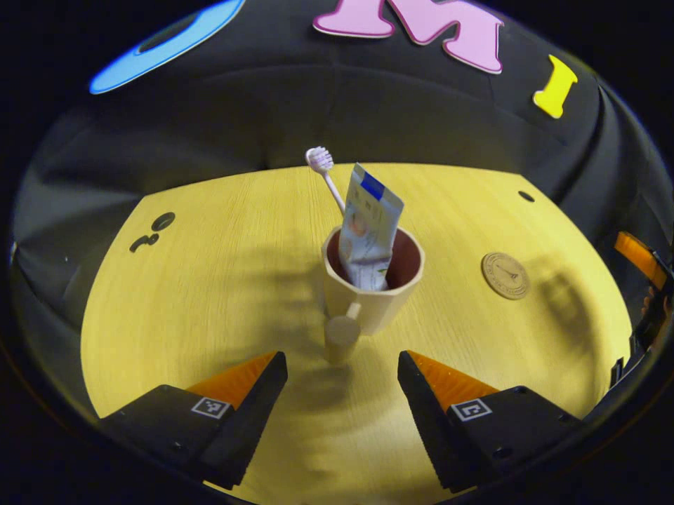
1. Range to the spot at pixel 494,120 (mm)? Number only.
300
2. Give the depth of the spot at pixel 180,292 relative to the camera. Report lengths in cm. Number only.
23.6
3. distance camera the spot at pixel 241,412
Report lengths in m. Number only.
0.066
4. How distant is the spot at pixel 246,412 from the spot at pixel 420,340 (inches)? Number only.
7.7
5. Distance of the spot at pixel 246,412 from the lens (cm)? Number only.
6.8
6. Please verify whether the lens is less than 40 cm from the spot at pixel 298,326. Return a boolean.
true
